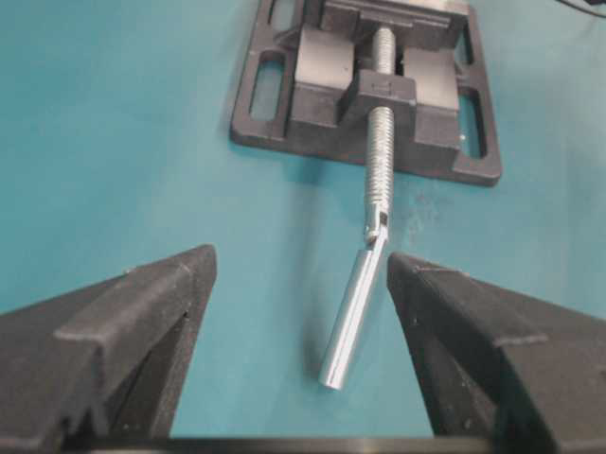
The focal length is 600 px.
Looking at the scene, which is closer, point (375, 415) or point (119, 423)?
point (119, 423)

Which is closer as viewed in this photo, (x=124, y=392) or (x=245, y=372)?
(x=124, y=392)

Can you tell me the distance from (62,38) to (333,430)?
27.4 cm

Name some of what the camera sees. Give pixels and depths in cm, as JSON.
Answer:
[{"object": "vise", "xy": [368, 96], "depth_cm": 30.0}]

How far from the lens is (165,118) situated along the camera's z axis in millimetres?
334

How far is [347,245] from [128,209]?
4.32 inches

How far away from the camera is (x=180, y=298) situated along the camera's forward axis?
12.8 cm

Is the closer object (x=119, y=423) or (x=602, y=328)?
(x=602, y=328)

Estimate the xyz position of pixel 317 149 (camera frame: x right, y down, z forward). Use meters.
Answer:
(0.014, -0.040, 0.330)

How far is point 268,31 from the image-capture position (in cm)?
38.2

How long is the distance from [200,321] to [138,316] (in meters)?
0.05

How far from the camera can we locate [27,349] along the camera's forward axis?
0.09 m

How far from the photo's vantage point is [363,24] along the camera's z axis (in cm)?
35.1

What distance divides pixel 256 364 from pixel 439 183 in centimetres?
15.1

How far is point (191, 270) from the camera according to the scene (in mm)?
136

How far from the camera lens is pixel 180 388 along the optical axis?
0.437 feet

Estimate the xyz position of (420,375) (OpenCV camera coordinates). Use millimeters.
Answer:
(29, 35, 137)

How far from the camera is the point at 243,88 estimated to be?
0.35 meters
